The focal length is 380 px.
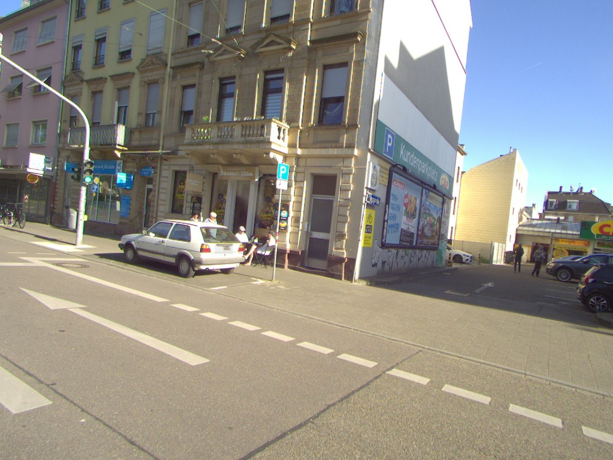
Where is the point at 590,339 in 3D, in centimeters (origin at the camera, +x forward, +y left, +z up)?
(728, -579, -215)

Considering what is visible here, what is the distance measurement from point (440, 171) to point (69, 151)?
64.4ft

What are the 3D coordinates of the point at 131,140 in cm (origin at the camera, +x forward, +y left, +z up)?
(1923, 850, 421)

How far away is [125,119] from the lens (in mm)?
19994

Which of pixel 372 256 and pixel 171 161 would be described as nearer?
pixel 372 256

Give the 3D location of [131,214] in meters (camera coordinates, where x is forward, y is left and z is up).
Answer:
(19.04, 8.47, 0.71)

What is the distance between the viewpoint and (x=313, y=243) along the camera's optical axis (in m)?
13.3

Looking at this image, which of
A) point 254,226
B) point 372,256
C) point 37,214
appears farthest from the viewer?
point 37,214

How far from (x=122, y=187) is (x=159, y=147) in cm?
282

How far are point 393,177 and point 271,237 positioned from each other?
485 centimetres

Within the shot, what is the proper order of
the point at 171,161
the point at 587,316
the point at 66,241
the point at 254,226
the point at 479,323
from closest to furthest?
the point at 479,323 < the point at 587,316 < the point at 254,226 < the point at 66,241 < the point at 171,161

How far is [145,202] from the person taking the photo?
19401 mm

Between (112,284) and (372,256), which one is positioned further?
(372,256)

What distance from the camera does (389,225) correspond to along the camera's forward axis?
13.9m

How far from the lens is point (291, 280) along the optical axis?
37.3 ft

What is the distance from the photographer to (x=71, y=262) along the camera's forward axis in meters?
11.0

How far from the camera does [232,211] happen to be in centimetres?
1543

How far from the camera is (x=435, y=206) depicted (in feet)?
61.3

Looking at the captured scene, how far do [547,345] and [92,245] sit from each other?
15686 mm

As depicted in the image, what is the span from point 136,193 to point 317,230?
10565mm

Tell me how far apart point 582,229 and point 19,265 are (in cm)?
5137

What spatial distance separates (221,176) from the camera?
15.2m

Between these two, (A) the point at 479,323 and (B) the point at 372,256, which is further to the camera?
(B) the point at 372,256
